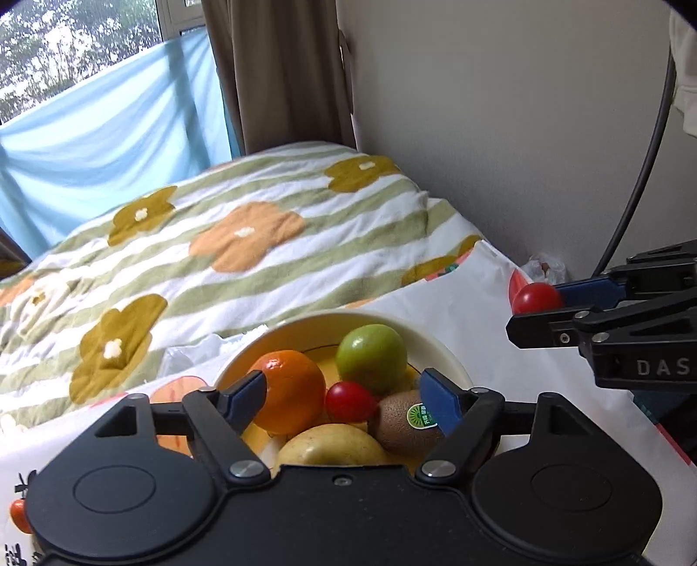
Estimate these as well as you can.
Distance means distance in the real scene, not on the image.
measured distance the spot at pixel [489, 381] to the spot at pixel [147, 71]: 153.6 centimeters
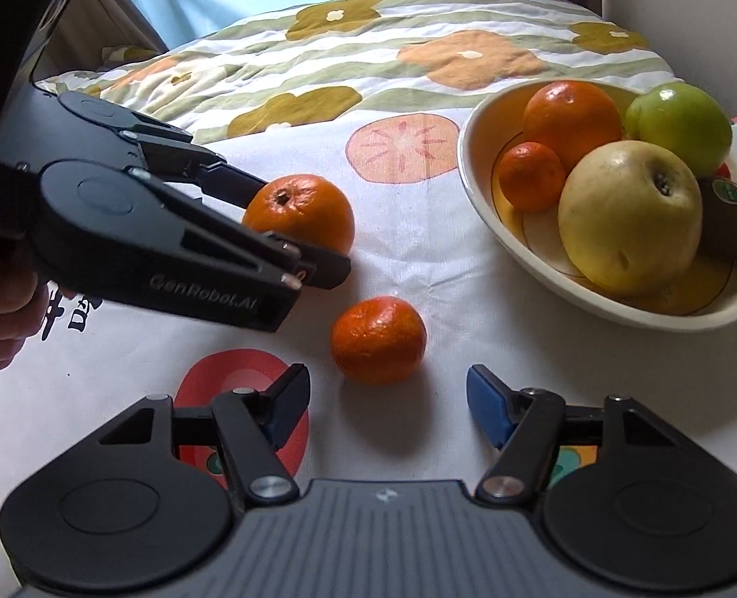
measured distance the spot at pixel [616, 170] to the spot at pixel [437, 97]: 54.5 centimeters
